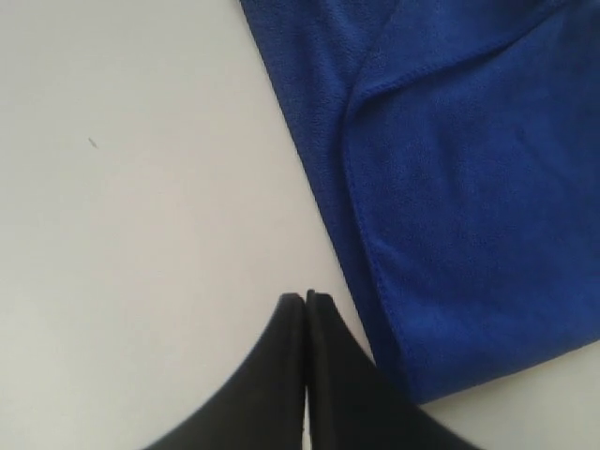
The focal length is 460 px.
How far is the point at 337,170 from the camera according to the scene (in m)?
0.260

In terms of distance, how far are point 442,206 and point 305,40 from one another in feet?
0.406

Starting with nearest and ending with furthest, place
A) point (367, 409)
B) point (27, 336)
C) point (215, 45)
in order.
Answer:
point (367, 409) → point (27, 336) → point (215, 45)

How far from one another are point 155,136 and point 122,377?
125 millimetres

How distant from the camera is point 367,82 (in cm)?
26.6

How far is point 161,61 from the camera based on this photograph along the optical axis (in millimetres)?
261

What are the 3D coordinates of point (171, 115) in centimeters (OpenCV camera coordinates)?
(-7.1, -4.9, 25.7)

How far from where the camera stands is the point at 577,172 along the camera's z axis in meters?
0.281

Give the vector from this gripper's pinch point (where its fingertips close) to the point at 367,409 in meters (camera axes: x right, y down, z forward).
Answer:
(0.009, -0.002, -0.051)

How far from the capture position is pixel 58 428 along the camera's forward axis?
0.219m

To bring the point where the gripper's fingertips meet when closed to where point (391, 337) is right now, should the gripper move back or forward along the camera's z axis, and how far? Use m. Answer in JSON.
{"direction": "forward", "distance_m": 0.127}

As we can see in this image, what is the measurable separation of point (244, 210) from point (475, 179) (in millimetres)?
135

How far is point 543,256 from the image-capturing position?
0.267 m

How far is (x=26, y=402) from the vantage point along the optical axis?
21.9cm

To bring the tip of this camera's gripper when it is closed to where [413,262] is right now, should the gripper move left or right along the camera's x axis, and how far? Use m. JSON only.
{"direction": "right", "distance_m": 0.063}

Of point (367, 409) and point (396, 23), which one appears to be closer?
point (367, 409)

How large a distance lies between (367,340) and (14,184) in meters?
0.200

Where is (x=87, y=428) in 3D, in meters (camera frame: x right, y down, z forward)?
(-0.100, 0.107, 0.221)

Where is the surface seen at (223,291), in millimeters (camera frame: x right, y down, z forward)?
(-40, 46, 244)

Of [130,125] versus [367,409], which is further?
[130,125]

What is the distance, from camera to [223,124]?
0.262 m

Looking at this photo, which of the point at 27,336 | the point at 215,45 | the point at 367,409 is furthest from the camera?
the point at 215,45

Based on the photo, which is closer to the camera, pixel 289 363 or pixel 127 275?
pixel 289 363

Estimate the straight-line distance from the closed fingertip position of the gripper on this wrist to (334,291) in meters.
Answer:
0.136

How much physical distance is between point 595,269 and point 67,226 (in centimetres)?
29.2

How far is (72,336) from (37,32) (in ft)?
0.531

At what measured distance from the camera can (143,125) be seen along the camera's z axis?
0.253 meters
